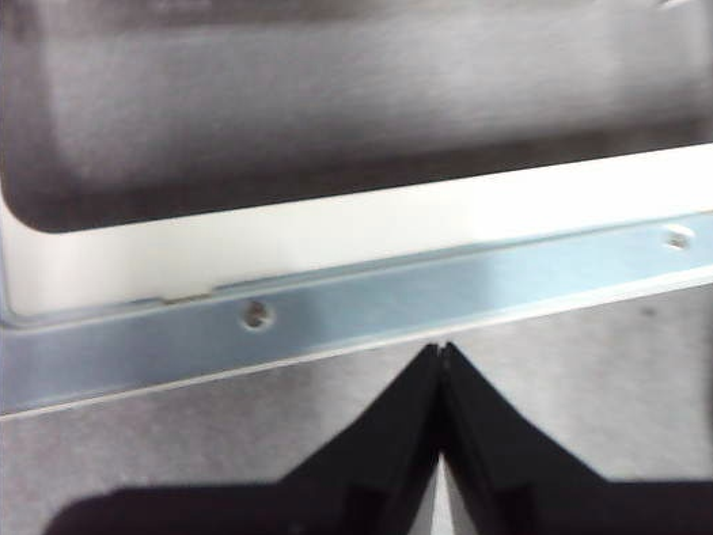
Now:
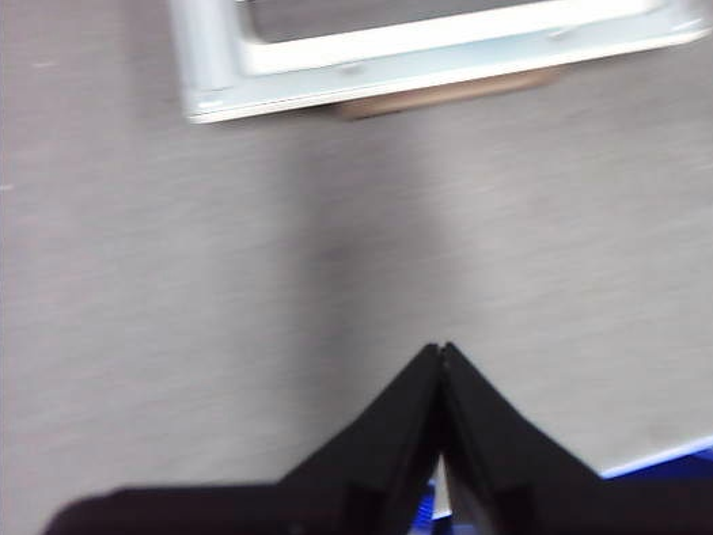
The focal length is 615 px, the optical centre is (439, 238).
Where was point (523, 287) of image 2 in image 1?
out of view
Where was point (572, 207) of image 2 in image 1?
hidden
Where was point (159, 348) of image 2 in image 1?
out of view
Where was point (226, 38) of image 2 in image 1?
out of view
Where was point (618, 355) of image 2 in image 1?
out of view
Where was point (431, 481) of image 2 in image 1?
on the gripper
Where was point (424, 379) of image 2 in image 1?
on the gripper
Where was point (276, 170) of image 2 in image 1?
[103, 421]
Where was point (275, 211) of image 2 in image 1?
hidden
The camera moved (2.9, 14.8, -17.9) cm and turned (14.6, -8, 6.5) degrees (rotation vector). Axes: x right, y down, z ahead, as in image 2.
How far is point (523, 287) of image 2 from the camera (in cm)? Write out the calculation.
Same point in image 1: out of view, so can't triangulate
Depth by eye ≈ 34.1 cm
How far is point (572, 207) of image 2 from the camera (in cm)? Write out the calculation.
Same point in image 1: hidden, so can't triangulate
Depth by eye ≈ 36.0 cm
